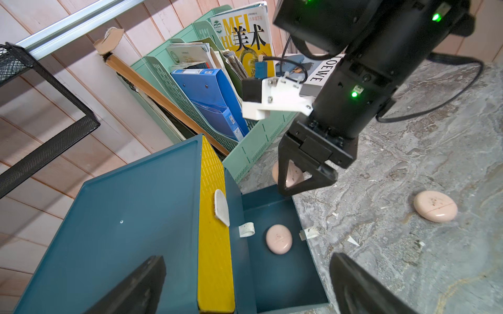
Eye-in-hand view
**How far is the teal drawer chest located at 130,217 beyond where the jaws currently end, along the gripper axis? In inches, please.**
3.2

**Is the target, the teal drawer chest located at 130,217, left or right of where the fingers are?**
left

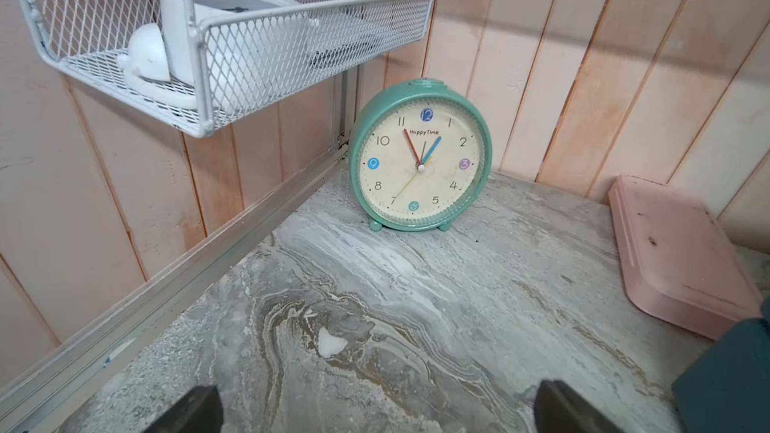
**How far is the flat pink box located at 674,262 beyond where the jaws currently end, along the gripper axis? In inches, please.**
6.4

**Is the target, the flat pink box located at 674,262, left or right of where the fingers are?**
right

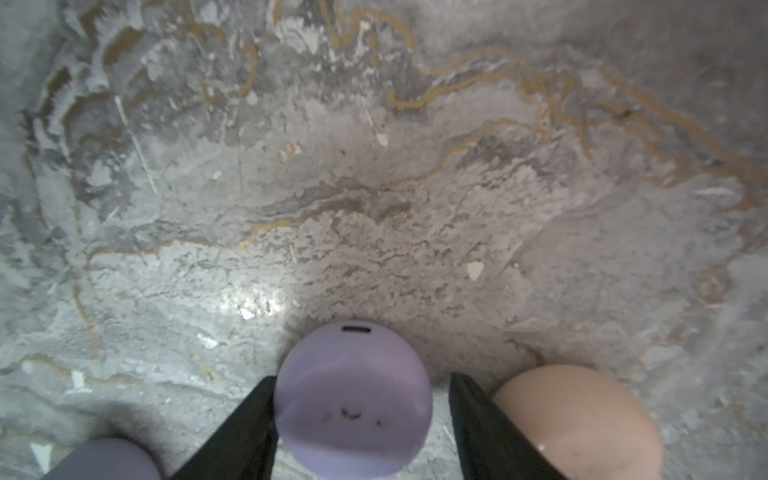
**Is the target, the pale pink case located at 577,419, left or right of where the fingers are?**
right

